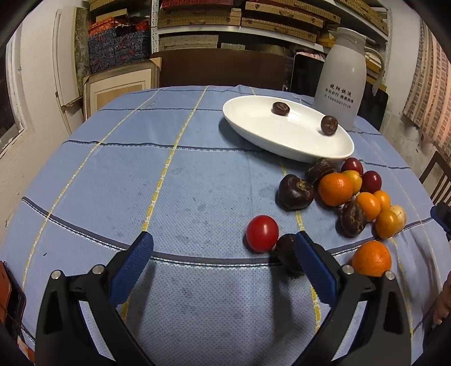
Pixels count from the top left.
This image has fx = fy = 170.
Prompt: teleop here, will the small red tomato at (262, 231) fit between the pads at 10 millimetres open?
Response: no

